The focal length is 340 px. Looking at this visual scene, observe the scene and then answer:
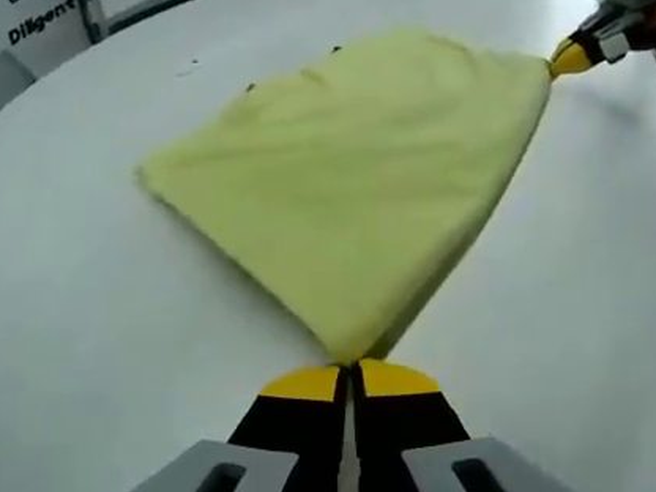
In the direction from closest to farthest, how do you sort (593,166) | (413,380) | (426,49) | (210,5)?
(413,380)
(593,166)
(426,49)
(210,5)

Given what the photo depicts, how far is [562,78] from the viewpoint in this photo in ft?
0.918

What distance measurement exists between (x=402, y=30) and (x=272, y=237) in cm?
33.9

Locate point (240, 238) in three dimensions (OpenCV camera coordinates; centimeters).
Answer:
(-4.5, -0.3, 16.9)

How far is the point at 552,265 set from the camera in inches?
5.82

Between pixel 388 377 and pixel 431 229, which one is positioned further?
pixel 431 229

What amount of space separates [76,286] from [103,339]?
0.049 meters

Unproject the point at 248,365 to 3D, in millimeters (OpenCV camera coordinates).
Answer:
(-35, 52, 136)

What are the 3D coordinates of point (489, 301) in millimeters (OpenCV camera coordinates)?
(75, 27, 142)

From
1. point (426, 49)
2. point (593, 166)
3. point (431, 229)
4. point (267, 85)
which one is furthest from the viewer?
point (426, 49)

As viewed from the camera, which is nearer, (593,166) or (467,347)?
(467,347)

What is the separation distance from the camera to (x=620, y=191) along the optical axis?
17.3cm

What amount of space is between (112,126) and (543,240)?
0.381m

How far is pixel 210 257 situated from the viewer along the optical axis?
0.560 feet

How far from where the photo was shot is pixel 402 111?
230 millimetres

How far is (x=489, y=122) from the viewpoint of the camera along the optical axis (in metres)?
0.218

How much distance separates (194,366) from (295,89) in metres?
0.231

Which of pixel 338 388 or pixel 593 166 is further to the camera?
pixel 593 166

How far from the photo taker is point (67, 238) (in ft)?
0.620

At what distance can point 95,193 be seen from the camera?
0.215m

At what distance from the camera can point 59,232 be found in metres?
0.194

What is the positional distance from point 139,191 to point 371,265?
6.77 inches

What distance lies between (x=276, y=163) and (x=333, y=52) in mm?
194
